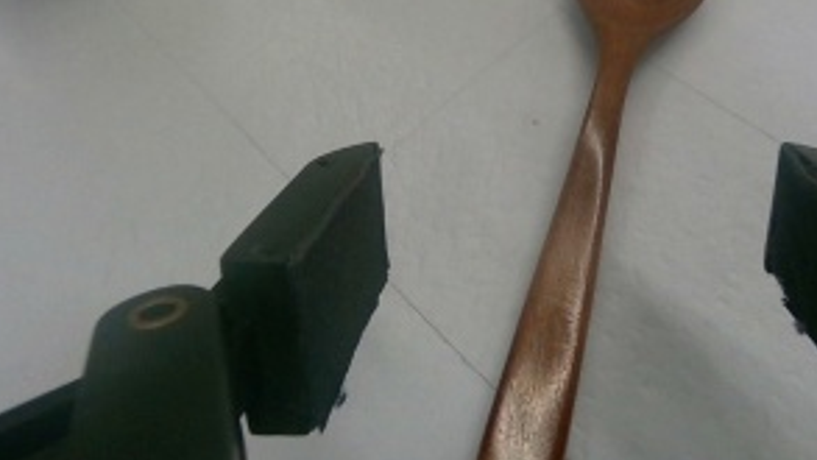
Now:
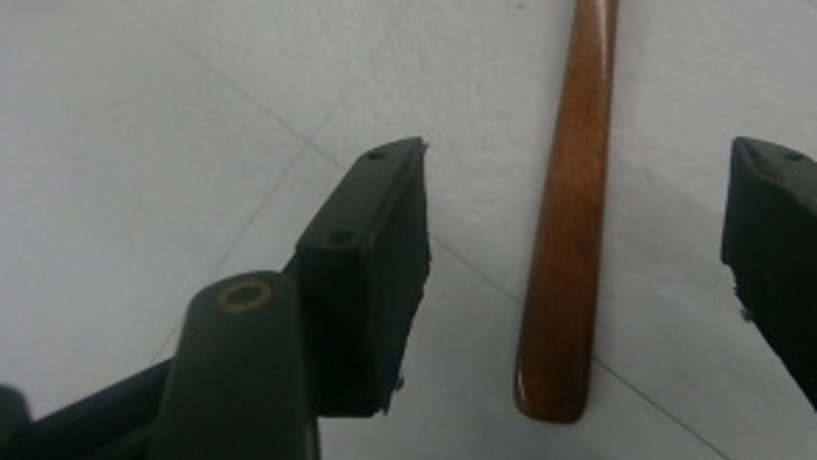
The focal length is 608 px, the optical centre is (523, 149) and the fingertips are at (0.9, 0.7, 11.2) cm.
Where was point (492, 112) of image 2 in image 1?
[495, 203]
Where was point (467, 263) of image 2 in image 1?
[447, 341]
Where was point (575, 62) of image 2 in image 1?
[577, 160]
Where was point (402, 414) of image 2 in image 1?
out of view
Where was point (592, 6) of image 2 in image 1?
[597, 114]
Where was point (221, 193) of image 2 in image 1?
[216, 242]
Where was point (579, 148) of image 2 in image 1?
[573, 231]
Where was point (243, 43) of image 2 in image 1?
[284, 120]
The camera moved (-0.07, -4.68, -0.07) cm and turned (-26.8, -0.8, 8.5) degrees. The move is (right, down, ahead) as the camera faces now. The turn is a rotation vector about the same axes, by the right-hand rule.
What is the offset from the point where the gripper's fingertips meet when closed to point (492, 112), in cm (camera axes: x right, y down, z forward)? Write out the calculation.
In image 1: (495, 203)
Lens distortion: small
Without the rotation = (495, 203) rotated by (26.8, 0.8, -8.5) degrees = (488, -89)
Disparity in y = -89 − 112 = -201 px
Pixels from centre = -89 − 149 = -238 px
Depth = (focal length × move down − pixels from centre × move ahead) / disparity = (608 × (-4.68) − (-238) × (-0.07)) / (-201) = (-2845.44 − 16.66) / (-201) = -2862.1 / (-201) = 14.2 cm
Right of the camera = (x − centre x) × depth / focal length = (492 − 523) × 14.2 / 608 = -0.7 cm
Down from the camera = (y − centre y) × depth / focal length = (112 − 149) × 14.2 / 608 = -0.9 cm
Offset = (right, down, depth) − fingertips = (-0.7, -0.9, 14.2) − (0.9, 0.7, 11.2) = (-1.6, -1.6, 3.0) cm
Would closing now pinch that exact spot? no
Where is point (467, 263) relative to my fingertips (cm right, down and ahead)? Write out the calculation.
In image 1: (447, 341)
Lens distortion: small
Without the rotation = (447, 341) rotated by (26.8, 0.8, -8.5) degrees = (466, 59)
Disparity in y = 59 − 263 = -204 px
Pixels from centre = 59 − 149 = -90 px
Depth = (focal length × move down − pixels from centre × move ahead) / disparity = (608 × (-4.68) − (-90) × (-0.07)) / (-204) = (-2845.44 − 6.3) / (-204) = -2851.74 / (-204) = 14.0 cm
Right of the camera = (x − centre x) × depth / focal length = (467 − 523) × 14.0 / 608 = -1.3 cm
Down from the camera = (y − centre y) × depth / focal length = (263 − 149) × 14.0 / 608 = 2.6 cm
Offset = (right, down, depth) − fingertips = (-1.3, 2.6, 14.0) − (0.9, 0.7, 11.2) = (-2.2, 1.9, 2.8) cm
Would closing now pinch that exact spot? no
